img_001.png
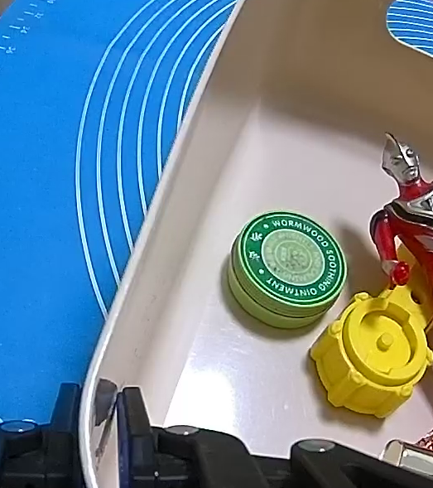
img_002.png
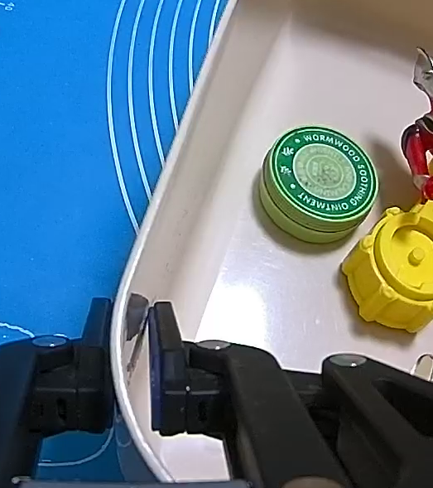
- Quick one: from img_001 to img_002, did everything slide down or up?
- up
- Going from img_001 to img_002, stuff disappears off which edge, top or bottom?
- top
